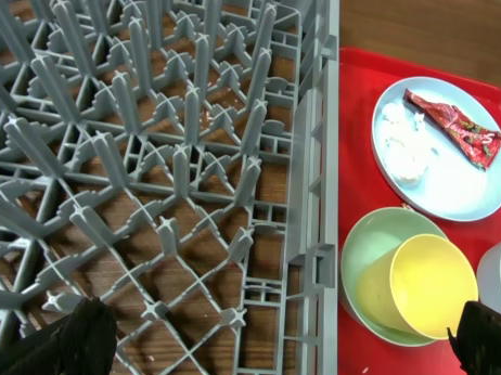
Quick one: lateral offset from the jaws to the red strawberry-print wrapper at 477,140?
Right by 23.2 centimetres
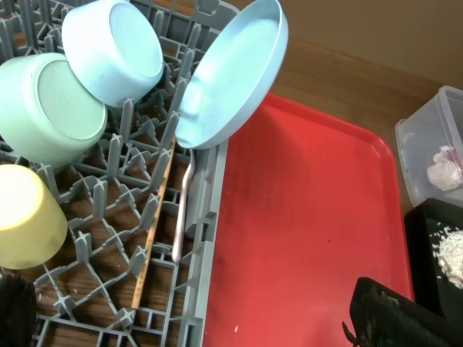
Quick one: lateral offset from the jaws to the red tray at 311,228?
Right by 16.2 centimetres
